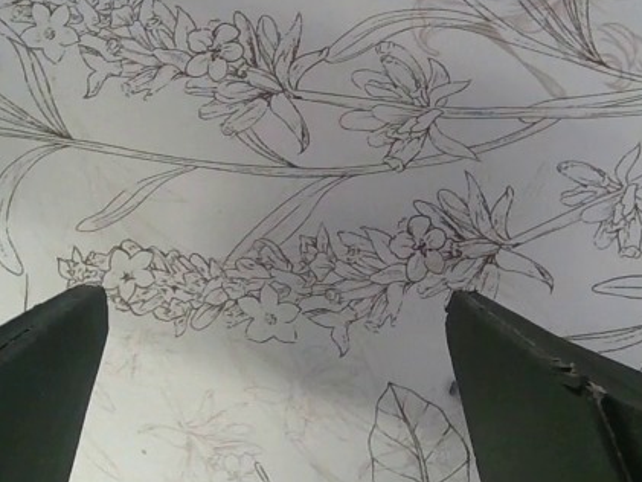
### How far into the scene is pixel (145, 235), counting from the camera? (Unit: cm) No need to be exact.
Maybe 21 centimetres.

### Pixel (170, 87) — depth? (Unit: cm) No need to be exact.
I'd say 21 centimetres.

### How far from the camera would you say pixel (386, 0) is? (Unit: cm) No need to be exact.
Around 22 centimetres.

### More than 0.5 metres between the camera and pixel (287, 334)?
Nope

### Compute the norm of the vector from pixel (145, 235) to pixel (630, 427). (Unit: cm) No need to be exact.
They're about 17 centimetres apart.

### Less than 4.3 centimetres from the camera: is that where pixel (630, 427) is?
Nope

